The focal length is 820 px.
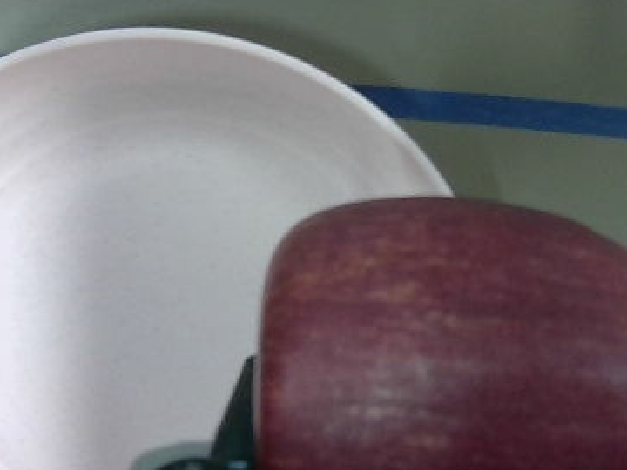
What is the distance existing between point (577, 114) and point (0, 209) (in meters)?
0.183

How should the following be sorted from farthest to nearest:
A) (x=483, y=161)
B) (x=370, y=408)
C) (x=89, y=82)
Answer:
(x=483, y=161)
(x=89, y=82)
(x=370, y=408)

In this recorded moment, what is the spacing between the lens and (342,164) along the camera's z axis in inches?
9.85

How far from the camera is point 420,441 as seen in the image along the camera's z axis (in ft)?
0.349

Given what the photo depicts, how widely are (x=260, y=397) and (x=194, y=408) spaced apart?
166 millimetres

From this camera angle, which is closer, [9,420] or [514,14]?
[514,14]

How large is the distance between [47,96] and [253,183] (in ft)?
0.211

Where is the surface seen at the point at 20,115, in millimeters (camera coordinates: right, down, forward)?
(-84, -34, 242)

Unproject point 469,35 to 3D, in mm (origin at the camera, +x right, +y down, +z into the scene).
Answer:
(49, -63, 250)

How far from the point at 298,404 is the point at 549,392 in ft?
0.112

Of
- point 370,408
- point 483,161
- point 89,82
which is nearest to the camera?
point 370,408

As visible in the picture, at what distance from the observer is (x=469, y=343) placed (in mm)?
110

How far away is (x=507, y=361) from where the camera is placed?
0.359 ft

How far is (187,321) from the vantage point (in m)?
0.272

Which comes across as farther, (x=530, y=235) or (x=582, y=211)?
(x=582, y=211)

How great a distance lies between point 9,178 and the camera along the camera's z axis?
256mm

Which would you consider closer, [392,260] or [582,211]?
[392,260]

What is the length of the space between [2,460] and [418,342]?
0.704ft

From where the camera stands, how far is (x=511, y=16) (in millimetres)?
249

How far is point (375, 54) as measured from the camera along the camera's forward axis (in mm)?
252

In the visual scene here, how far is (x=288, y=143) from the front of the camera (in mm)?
252

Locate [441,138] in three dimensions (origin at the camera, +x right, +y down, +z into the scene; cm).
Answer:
(4.1, -3.1, 25.9)

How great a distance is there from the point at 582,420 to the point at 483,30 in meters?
0.168
